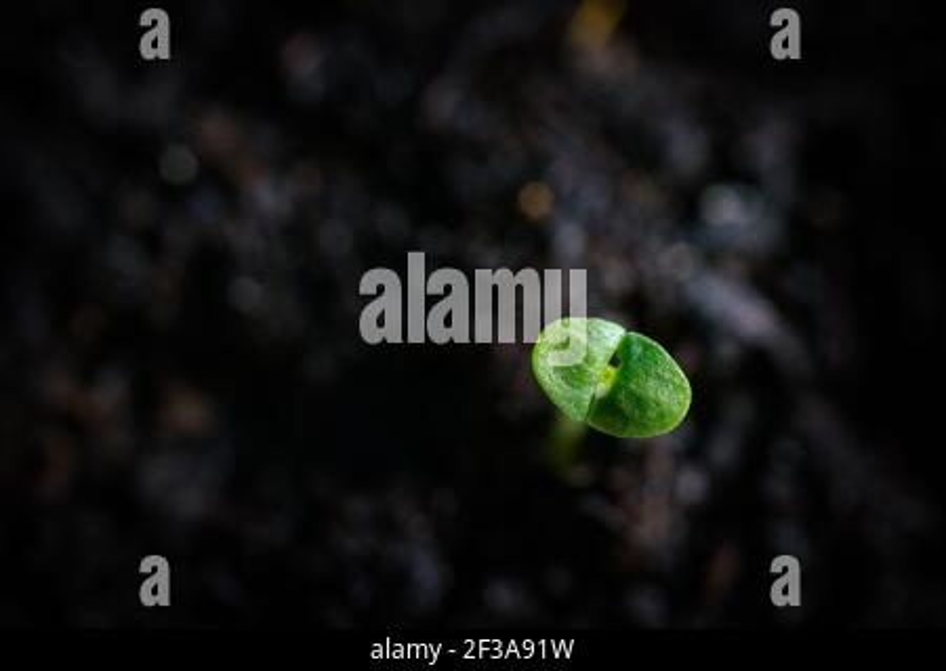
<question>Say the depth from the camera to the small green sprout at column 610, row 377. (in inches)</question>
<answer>3.5</answer>
